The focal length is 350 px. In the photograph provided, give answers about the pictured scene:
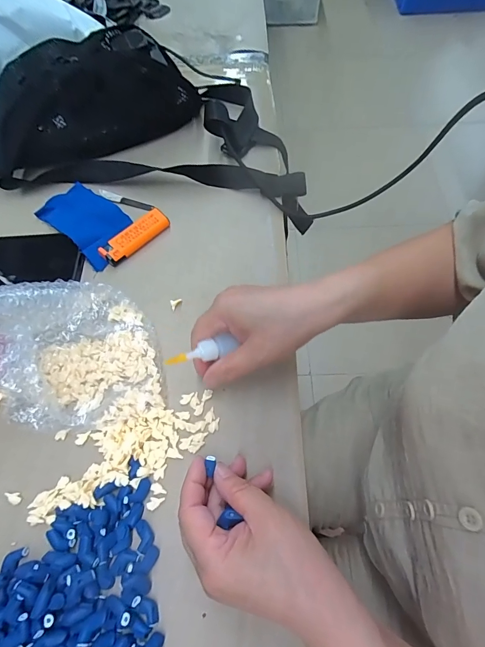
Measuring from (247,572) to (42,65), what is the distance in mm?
536

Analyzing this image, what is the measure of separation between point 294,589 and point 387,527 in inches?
4.79

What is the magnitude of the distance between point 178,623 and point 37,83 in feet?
1.782

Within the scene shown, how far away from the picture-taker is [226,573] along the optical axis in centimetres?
19.0

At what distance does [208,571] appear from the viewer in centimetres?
19.3

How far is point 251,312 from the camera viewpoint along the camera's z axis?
0.255m

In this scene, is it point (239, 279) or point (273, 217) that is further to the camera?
point (273, 217)

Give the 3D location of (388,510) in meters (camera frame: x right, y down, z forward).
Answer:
(0.117, 0.150, 0.270)

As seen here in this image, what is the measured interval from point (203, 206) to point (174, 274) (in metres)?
0.106

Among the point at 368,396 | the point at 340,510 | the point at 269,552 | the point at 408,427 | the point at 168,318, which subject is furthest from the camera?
the point at 368,396

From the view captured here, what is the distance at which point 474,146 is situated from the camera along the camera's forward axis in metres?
1.698

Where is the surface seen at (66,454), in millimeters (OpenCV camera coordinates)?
(-145, 109, 284)

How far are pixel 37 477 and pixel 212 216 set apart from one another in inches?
12.29

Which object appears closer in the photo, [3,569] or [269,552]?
[269,552]

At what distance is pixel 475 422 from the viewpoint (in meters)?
0.193

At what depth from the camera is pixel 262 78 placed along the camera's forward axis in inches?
22.27

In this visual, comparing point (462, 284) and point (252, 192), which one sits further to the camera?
point (252, 192)

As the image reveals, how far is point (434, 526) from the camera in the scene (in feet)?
0.675

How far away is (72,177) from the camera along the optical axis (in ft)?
1.460

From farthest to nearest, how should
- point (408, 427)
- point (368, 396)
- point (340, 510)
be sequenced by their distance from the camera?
point (368, 396) → point (340, 510) → point (408, 427)

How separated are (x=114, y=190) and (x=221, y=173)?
131 millimetres

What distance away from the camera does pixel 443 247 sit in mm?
310

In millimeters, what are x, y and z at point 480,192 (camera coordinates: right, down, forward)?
(1201, -654, 1789)
